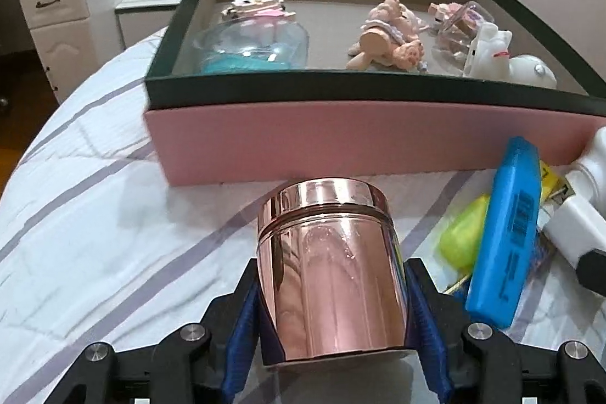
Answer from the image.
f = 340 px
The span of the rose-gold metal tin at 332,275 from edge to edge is 4.2 cm.
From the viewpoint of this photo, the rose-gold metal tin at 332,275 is 8.6 cm away.
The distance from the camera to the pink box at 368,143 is 15.2 cm.
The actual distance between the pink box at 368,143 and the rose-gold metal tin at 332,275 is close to 7.9 cm.
